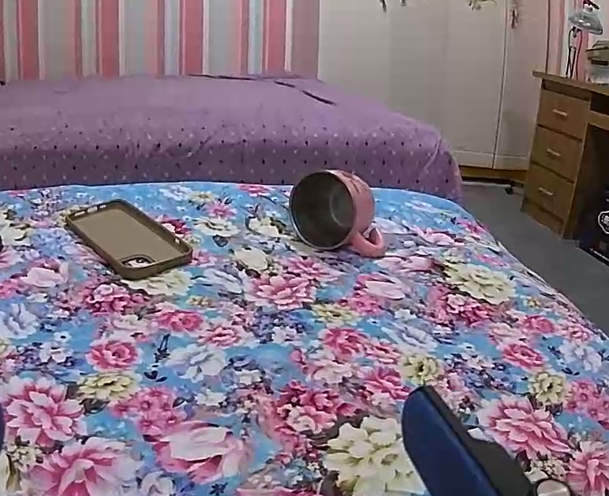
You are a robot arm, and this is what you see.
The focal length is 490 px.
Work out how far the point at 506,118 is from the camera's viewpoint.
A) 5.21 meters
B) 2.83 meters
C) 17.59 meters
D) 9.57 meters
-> B
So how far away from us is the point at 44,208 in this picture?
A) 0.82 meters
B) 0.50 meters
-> B
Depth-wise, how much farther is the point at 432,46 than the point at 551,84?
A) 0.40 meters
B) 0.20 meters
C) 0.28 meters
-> A
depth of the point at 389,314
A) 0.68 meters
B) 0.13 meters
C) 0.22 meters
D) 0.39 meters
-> D
